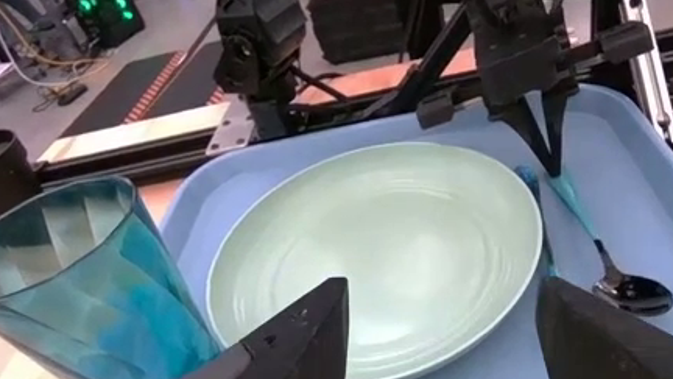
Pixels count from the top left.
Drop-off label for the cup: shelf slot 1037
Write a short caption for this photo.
Robot grippers over a tableware tray
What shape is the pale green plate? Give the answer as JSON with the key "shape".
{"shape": "round"}
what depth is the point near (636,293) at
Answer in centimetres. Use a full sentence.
The point near (636,293) lies at roughly 29.4 centimeters from the camera.
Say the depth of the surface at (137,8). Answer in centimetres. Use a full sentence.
Measured from the camera, the surface at (137,8) is 545.3 centimeters away.
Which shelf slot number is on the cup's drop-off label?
The cup's drop-off label says shelf slot 1037.
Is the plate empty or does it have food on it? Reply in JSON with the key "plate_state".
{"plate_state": "empty"}
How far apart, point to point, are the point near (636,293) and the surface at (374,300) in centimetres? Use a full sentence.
The vector from the point near (636,293) to the surface at (374,300) has a length of 17.5 centimeters.
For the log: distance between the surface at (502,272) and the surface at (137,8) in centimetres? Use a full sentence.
distance from the surface at (502,272) to the surface at (137,8) is roughly 583.8 centimeters
